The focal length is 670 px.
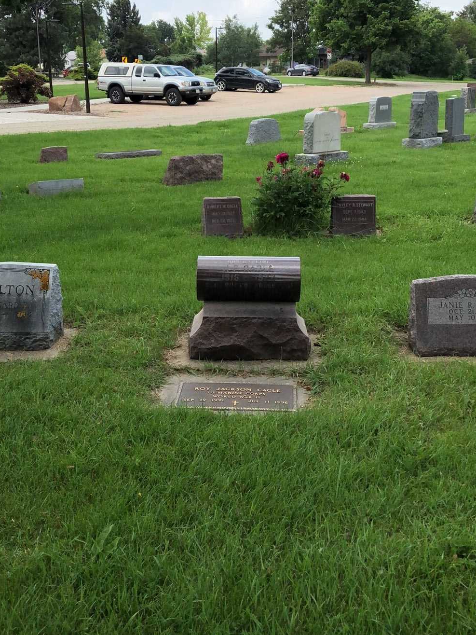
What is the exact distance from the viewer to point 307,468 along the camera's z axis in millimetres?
3573

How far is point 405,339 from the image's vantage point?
5.49m

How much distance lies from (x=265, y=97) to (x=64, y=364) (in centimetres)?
3531

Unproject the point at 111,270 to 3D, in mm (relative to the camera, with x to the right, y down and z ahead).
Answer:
(-1373, -504, 7220)

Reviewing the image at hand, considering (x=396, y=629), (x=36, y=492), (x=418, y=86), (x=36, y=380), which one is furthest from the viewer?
(x=418, y=86)

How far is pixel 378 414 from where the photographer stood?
4.12 m

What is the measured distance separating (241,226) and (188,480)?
19.0 ft

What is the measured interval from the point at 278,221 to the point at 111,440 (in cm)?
550

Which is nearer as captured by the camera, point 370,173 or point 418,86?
point 370,173

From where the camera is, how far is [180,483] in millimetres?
3434

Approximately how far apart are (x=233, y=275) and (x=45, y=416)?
1.77 metres

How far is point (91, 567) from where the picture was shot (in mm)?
2817

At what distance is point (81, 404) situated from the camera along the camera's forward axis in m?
4.31

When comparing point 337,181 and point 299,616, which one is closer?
point 299,616

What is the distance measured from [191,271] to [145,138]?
45.6 ft

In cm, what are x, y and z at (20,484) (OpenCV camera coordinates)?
(-113, 87, 345)

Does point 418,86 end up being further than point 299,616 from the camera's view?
Yes

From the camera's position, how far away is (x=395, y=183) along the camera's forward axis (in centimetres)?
1193

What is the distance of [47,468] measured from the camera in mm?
3587

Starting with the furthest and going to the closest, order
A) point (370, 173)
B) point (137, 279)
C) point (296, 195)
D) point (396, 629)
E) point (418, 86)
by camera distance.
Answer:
point (418, 86) > point (370, 173) > point (296, 195) > point (137, 279) > point (396, 629)

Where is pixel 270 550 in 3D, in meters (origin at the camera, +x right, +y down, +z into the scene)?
(0.14, 1.03, 2.93)

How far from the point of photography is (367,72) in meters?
49.5

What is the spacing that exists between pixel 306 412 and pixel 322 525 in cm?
118
